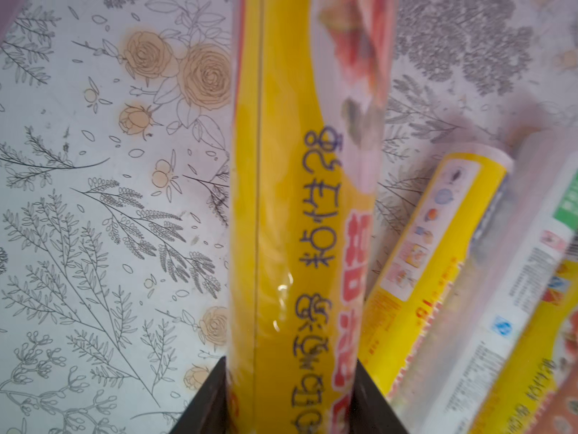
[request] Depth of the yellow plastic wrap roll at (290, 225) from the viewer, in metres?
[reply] Roughly 0.05 m.
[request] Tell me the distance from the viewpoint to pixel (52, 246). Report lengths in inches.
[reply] Close to 6 in.
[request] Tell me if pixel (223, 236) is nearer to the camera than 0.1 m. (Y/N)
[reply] N.
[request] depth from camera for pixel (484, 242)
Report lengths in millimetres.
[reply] Pixel (484, 242) sits about 142 mm away.
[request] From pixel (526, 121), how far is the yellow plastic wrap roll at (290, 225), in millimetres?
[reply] About 223 mm.
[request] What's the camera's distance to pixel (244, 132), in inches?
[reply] The depth is 2 in.
